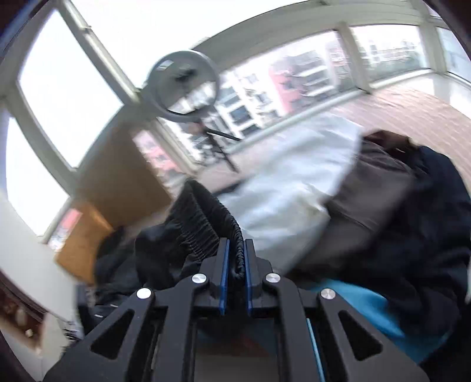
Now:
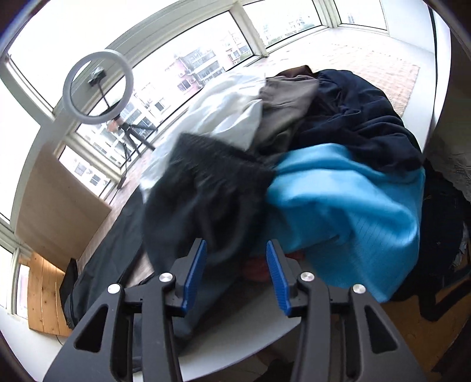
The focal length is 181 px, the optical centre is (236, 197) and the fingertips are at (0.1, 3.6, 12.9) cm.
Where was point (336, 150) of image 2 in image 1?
[369, 303]
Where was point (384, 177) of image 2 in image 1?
[399, 336]
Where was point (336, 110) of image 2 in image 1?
[413, 225]
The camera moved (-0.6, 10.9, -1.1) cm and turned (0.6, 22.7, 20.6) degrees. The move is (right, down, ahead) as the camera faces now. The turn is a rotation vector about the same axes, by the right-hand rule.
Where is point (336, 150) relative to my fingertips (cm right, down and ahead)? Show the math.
Same point in image 1: (369, 303)
Lens distortion: too large to triangulate
Estimated depth: about 16.7 cm
Right of the camera: about 10.6 cm
Down from the camera: about -4.9 cm
From the fingertips = (right, down, depth) - fingertips = (10.6, -4.9, 16.7) - (0.1, 3.6, 12.9) = (10.5, -8.5, 3.8) cm
Between the fingers? no
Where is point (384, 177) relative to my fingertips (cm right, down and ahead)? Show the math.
Same point in image 1: (399, 336)
Lens distortion: too large to triangulate
Estimated depth: about 15.8 cm
Right of the camera: about 17.2 cm
Down from the camera: about -2.2 cm
From the fingertips = (right, down, depth) - fingertips = (17.2, -2.2, 15.8) - (0.1, 3.6, 12.9) = (17.1, -5.8, 2.9) cm
Between the fingers? no
